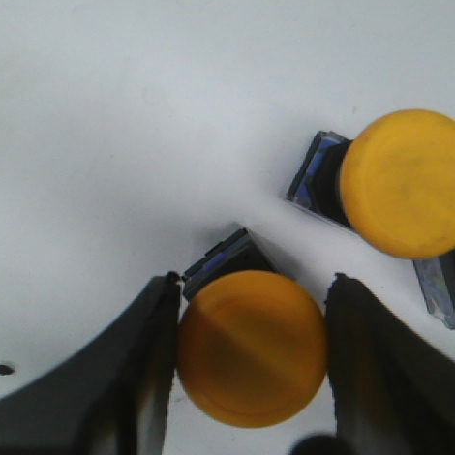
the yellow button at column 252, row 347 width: 4cm
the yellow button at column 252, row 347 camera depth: 12cm
